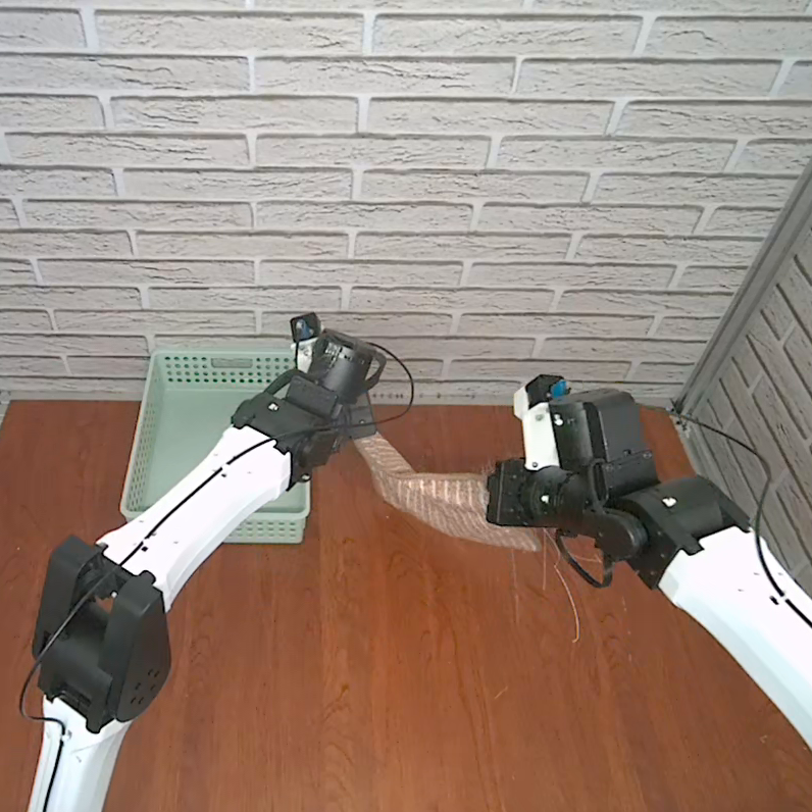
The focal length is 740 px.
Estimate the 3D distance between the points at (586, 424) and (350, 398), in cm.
22.6
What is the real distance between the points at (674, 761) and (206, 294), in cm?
87.8
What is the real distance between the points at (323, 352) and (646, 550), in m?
0.330
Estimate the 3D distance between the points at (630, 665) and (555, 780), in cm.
18.9
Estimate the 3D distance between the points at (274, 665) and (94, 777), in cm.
36.0
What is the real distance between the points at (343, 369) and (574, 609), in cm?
51.9
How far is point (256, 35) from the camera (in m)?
0.834
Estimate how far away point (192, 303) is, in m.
1.131
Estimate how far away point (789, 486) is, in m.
1.026
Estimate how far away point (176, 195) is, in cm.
98.7
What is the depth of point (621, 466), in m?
0.590
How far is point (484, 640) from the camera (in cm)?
96.3
